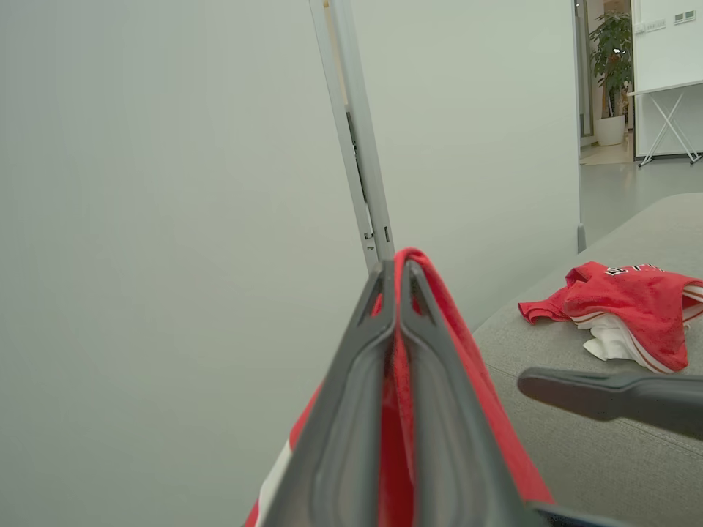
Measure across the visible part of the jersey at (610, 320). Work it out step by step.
Real size ≈ 12.4 cm
Endpoints: (599, 359), (626, 266)
Apparent size = √((626 - 599)² + (359 - 266)²) = 97 px
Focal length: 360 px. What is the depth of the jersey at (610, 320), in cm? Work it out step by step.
Depth = focal length × real size / apparent size = 360 × 12.4 / 97 = 46.0 cm
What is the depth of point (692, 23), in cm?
286.0
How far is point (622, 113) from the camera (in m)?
4.399
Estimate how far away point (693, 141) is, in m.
3.281
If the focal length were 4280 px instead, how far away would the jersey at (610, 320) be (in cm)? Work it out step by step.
Depth = focal length × real size / apparent size = 4280 × 12.4 / 97 = 547.1 cm
